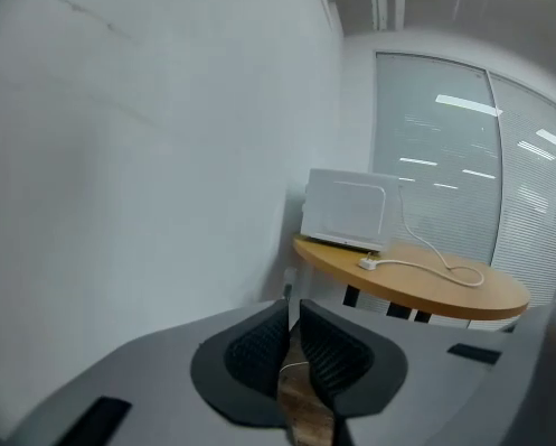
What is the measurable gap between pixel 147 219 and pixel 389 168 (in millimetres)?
1297

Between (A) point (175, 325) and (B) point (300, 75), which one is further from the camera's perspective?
(B) point (300, 75)

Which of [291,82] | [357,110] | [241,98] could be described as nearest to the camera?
[241,98]

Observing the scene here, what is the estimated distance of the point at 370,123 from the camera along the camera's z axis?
1.013 metres

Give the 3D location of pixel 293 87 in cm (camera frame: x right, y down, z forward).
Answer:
(4.6, -47.4, 49.3)

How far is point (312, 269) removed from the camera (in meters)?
1.116

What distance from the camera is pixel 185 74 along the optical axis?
7.99 inches

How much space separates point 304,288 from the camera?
102.7cm

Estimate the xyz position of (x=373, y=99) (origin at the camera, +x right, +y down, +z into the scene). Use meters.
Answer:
(0.713, -0.956, 0.990)

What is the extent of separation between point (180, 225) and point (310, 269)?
3.052ft

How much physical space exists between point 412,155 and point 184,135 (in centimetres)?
132.1

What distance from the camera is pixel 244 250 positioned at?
1.456 feet

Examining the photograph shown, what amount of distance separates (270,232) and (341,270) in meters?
0.275

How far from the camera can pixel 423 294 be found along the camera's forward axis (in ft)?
0.742

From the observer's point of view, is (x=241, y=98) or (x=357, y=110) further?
(x=357, y=110)

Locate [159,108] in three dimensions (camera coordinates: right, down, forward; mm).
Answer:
(-177, -164, 192)

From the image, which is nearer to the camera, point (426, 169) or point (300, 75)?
point (300, 75)

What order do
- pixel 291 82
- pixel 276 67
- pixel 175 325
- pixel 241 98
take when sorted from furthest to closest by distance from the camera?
pixel 291 82 > pixel 276 67 > pixel 241 98 > pixel 175 325

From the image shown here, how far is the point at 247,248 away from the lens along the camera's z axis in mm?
455

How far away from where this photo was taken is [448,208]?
0.811 m

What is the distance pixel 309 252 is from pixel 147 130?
16.39 inches

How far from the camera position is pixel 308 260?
0.432m

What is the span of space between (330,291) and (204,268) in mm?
1084
